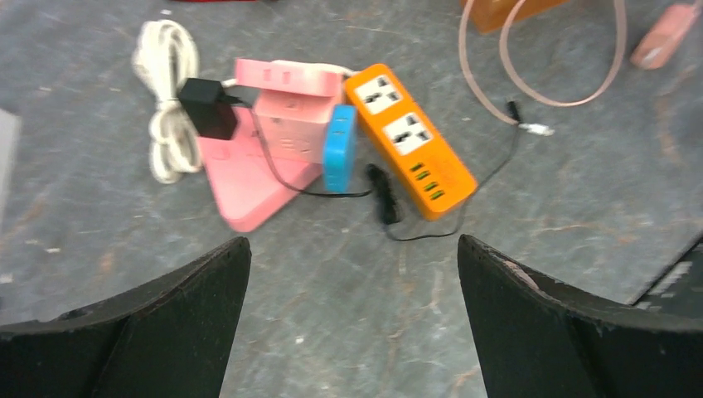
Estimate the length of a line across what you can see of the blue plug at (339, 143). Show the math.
True size ≈ 7.1 cm
Endpoints: (335, 193), (343, 104)
Apparent size = √((343 - 335)² + (193 - 104)²) = 89 px
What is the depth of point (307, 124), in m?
0.27
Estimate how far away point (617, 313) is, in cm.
7.2
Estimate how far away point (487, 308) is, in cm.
11.5
